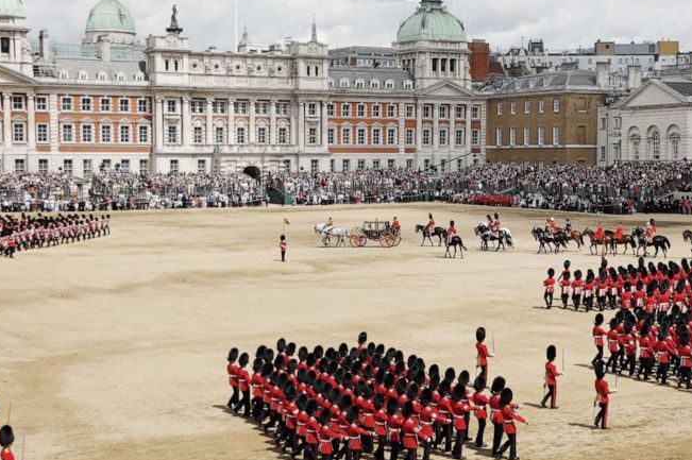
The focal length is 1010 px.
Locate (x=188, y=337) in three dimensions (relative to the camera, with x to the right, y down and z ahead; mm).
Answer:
(-4321, 2962, 28295)

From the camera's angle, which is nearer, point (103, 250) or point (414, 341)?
point (414, 341)

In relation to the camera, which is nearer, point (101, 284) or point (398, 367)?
point (398, 367)

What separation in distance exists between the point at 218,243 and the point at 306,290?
18.0m

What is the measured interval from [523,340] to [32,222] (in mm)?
31739

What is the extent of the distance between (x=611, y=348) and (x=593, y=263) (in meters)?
20.5

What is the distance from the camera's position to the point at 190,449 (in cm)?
1828

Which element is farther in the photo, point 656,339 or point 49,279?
point 49,279

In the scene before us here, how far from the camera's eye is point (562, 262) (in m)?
44.0

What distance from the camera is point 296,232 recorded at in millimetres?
59889

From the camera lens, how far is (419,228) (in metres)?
53.7

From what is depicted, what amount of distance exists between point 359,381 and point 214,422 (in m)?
3.65

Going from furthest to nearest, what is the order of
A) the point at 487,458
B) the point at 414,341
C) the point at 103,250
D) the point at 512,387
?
the point at 103,250 > the point at 414,341 > the point at 512,387 > the point at 487,458

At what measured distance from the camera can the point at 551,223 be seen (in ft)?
157

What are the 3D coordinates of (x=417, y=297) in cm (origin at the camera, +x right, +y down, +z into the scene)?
(243, 232, 3444)

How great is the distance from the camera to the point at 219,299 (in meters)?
34.7

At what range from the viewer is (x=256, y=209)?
80.1 meters

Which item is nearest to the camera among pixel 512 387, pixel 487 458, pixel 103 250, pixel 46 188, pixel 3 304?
pixel 487 458

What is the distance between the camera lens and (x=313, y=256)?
1864 inches

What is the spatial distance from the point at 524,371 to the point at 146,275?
20573mm

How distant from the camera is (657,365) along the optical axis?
23899 millimetres

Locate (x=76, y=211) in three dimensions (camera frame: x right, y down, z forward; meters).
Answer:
(-19.42, -1.30, 74.63)

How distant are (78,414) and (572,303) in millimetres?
18342
